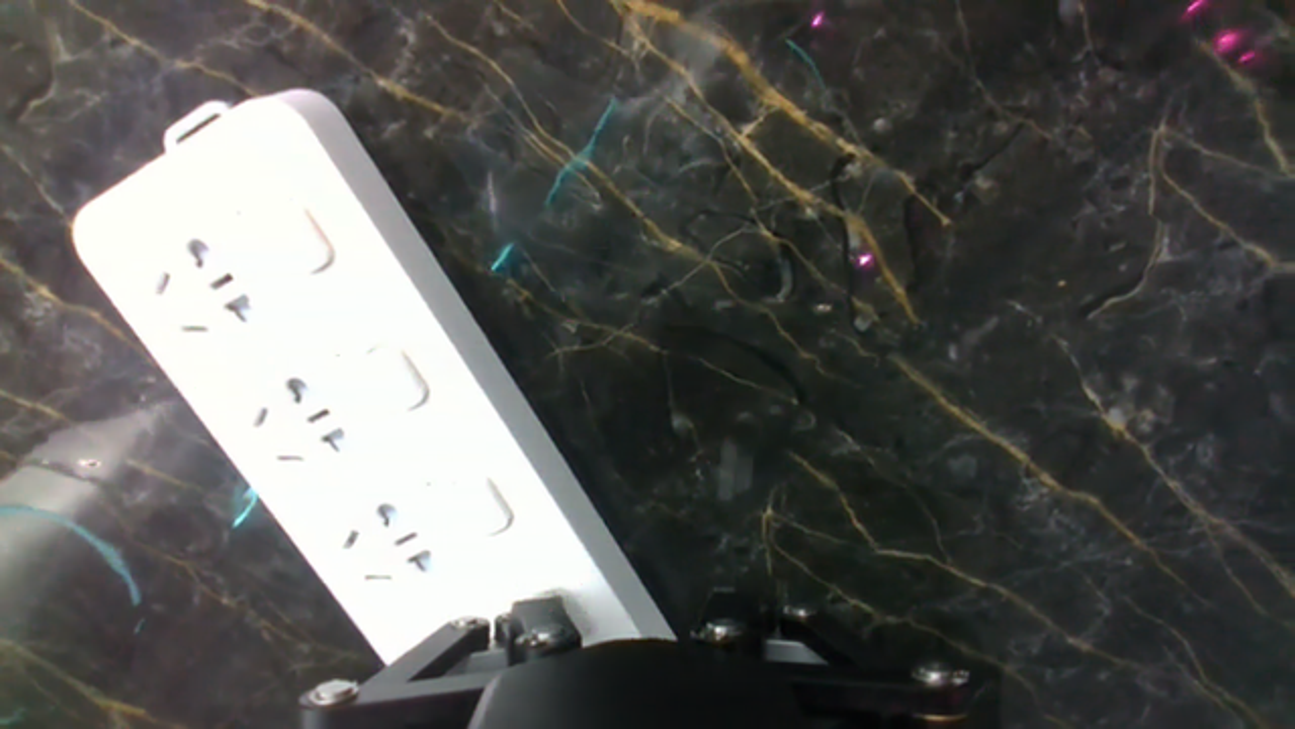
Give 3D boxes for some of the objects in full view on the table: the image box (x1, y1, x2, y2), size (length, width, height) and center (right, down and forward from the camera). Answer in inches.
- white power strip: [73, 91, 674, 662], [7.3, 3.0, 1.2], [-2.9, 0.6, 10.2] in

